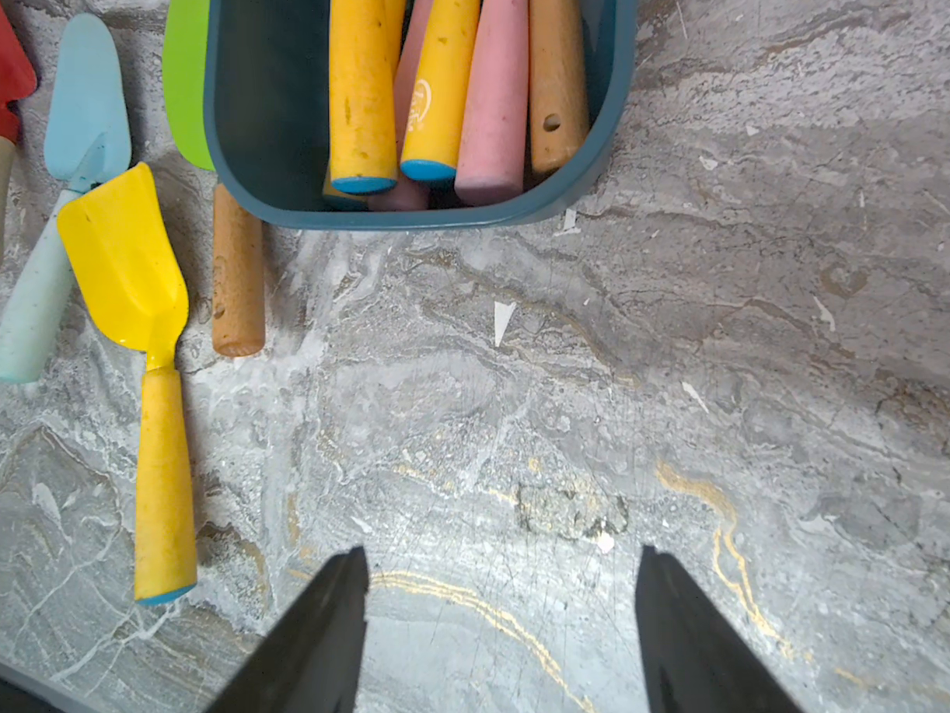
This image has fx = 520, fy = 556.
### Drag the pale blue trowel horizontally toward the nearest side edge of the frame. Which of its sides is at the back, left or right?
Right

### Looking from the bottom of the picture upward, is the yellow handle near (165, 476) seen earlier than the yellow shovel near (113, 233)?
Yes

